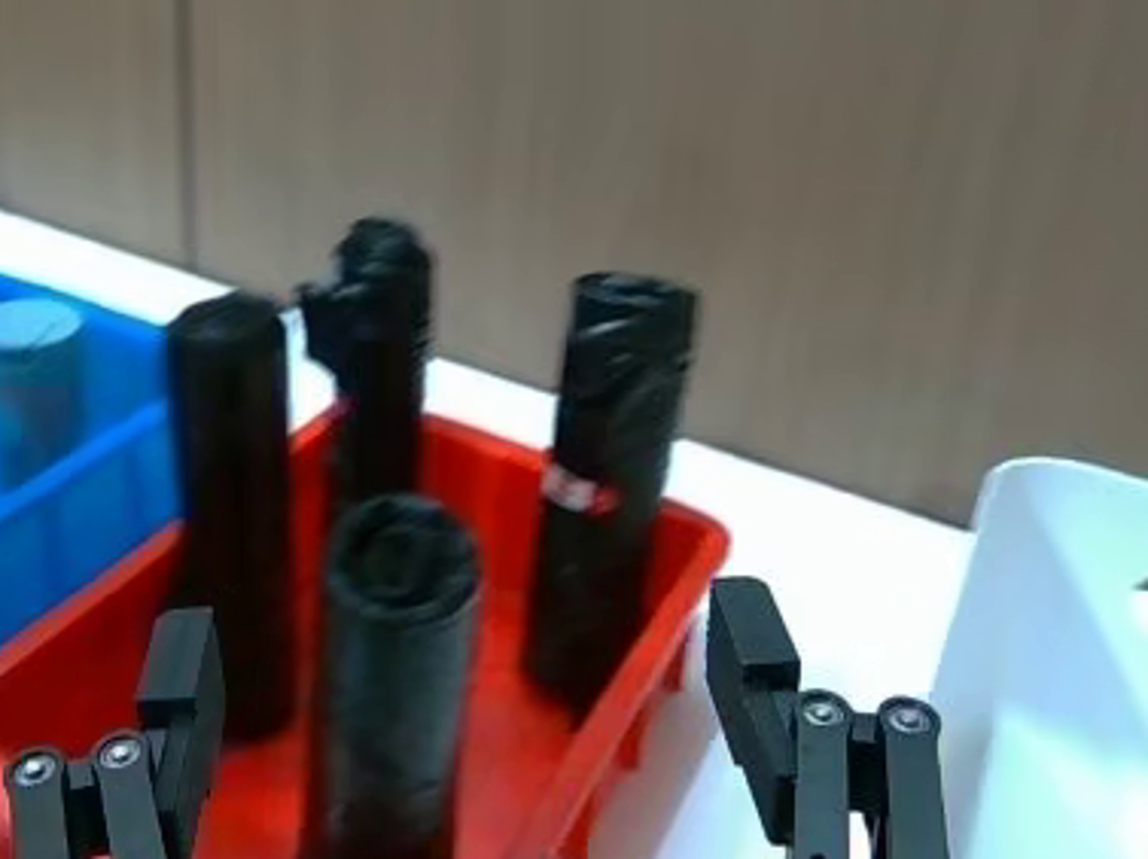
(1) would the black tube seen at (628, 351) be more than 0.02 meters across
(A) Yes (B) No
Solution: A
